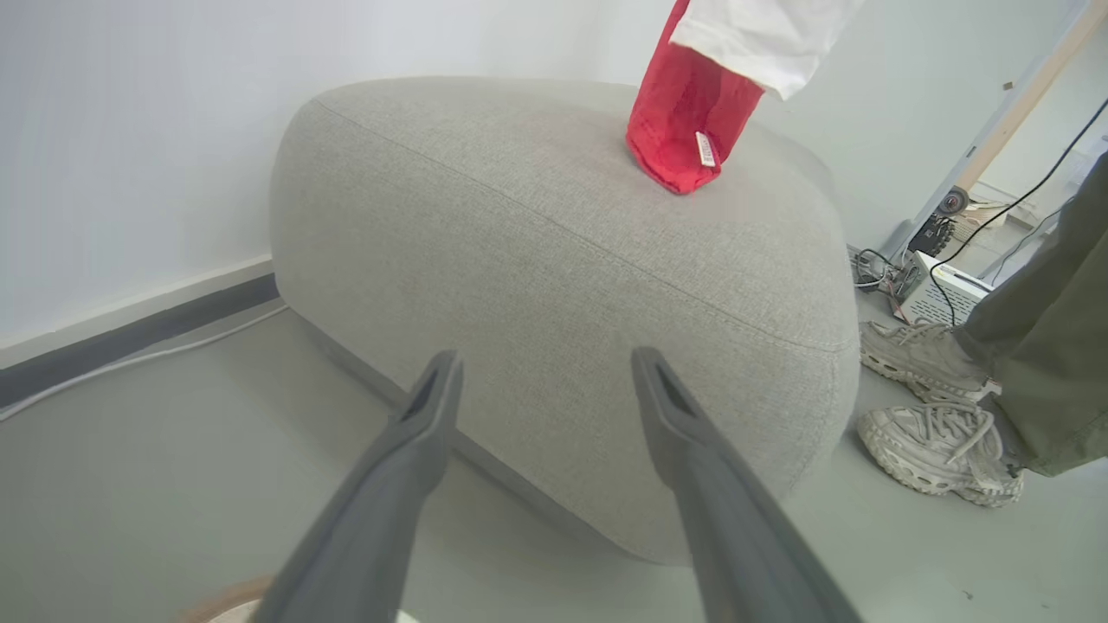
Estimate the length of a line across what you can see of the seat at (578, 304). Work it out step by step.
Real size: about 54.0 cm
Edges: (270, 208), (858, 392)
Size in the image = sqrt((858 - 270)^2 + (392 - 208)^2) = 616 px
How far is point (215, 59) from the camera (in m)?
0.42
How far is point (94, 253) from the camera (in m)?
0.42
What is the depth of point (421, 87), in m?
0.41
